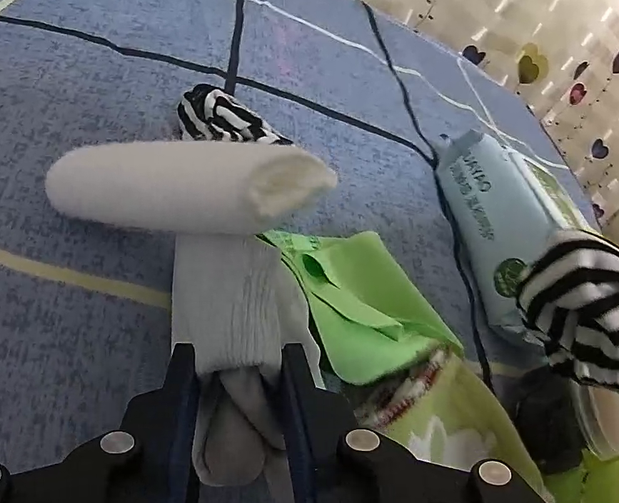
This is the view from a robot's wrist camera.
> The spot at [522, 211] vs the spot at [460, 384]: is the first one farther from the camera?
yes
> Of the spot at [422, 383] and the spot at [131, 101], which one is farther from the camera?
the spot at [131, 101]
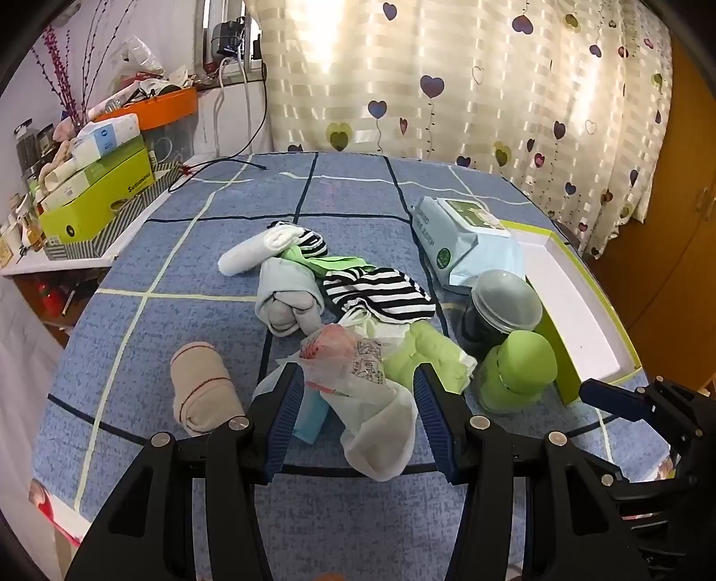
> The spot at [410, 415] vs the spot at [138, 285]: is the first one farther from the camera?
no
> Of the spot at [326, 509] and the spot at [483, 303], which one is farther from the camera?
the spot at [483, 303]
